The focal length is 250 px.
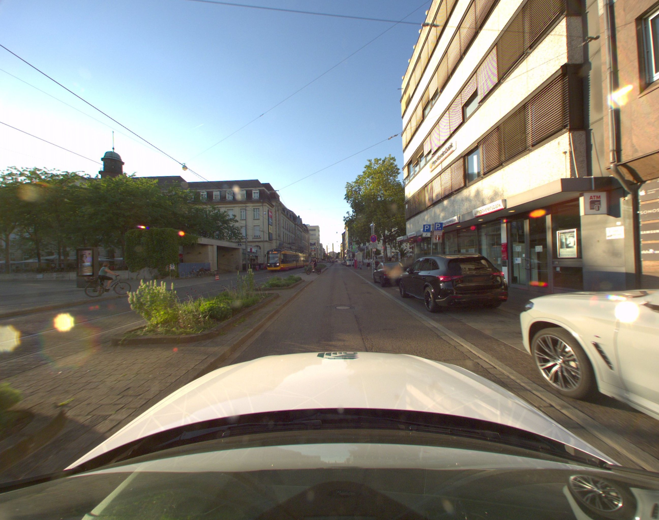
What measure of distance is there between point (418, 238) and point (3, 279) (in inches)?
1582

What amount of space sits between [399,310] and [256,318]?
4.11 metres

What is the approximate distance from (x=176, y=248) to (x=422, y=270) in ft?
85.2

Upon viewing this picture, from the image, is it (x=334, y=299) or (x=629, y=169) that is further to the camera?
(x=334, y=299)

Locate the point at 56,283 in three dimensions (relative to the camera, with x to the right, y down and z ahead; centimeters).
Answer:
(-2496, 221, 2220)

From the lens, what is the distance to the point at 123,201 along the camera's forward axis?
94.0ft

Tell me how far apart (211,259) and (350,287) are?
25.7 m

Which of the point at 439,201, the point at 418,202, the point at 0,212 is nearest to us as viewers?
the point at 439,201

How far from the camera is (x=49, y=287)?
18.7m

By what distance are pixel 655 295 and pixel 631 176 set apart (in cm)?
666

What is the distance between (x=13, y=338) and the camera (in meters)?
5.41

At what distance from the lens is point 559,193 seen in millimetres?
6874

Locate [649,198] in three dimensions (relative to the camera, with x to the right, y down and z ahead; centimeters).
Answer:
(732, -138, 572)

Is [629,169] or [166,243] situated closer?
[629,169]

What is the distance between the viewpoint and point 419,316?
21.8ft

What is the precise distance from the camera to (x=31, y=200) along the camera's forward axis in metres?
24.9

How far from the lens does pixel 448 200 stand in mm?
14864

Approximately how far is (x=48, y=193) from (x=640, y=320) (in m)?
44.0

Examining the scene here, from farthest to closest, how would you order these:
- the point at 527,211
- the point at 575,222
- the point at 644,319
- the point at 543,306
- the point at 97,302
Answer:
1. the point at 97,302
2. the point at 527,211
3. the point at 575,222
4. the point at 543,306
5. the point at 644,319

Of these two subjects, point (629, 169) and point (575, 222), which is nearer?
point (629, 169)

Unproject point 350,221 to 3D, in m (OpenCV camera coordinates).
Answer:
(2.90, -6.35, 42.24)

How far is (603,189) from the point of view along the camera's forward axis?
6512mm

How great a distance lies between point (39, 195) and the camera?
2531cm
